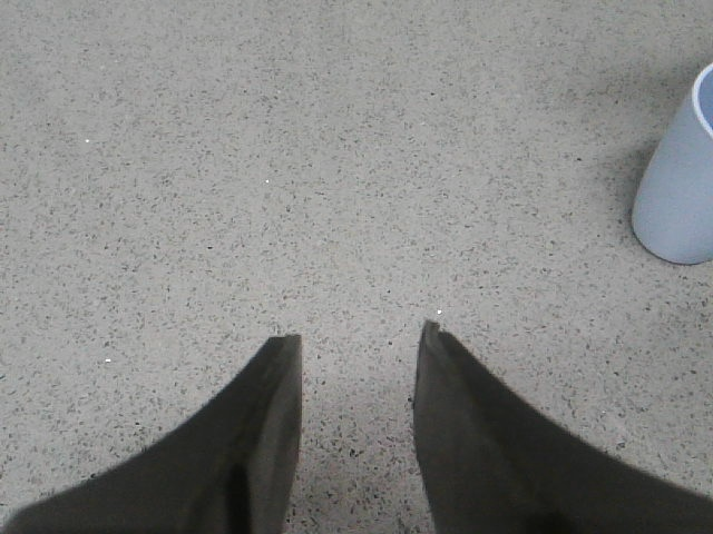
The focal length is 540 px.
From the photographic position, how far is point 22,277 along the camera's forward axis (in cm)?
33.5

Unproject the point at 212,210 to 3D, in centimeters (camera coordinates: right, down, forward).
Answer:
(-9.5, -2.1, 35.8)

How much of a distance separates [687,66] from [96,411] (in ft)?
1.533

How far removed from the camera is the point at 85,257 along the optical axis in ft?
1.120

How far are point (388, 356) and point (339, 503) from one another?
0.257ft

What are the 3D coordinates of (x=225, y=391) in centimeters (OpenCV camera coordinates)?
(-2.2, 2.5, 9.0)

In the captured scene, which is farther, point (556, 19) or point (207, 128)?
point (556, 19)

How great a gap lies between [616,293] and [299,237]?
0.194m

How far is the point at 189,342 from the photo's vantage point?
1.026 ft

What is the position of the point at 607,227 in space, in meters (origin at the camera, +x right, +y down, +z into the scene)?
(0.158, -0.009, 0.347)

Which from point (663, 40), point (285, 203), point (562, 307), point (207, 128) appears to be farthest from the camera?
point (663, 40)

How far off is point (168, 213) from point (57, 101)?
0.141 meters

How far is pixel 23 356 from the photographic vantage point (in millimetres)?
310

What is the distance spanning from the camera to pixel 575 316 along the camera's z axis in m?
0.317

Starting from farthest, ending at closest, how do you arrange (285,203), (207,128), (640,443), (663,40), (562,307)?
(663,40) → (207,128) → (285,203) → (562,307) → (640,443)

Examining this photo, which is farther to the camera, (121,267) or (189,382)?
(121,267)

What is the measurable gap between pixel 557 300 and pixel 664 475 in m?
0.101

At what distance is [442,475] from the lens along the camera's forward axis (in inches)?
3.75

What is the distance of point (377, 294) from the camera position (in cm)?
32.6

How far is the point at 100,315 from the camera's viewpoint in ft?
1.056

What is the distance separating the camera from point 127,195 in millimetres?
365

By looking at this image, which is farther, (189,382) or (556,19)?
(556,19)

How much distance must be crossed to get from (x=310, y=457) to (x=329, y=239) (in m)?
0.130
